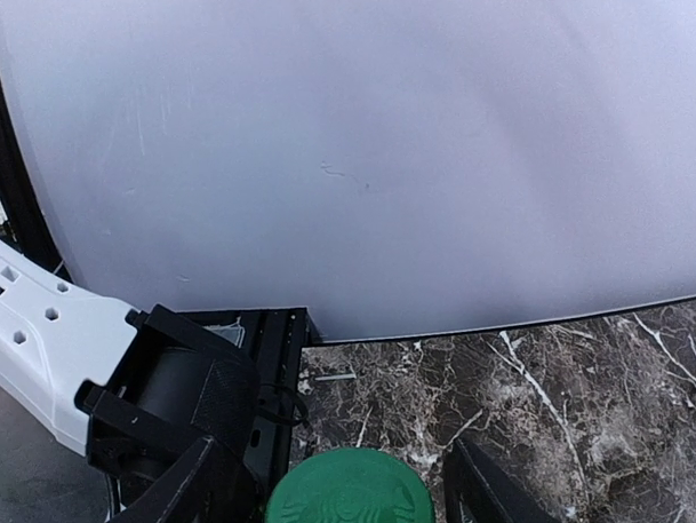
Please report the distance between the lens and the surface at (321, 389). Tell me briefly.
Its depth is about 0.314 m.
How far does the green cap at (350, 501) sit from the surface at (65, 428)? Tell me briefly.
Around 0.121 m, point to point.
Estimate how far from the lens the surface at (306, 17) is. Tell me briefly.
About 0.257 m.
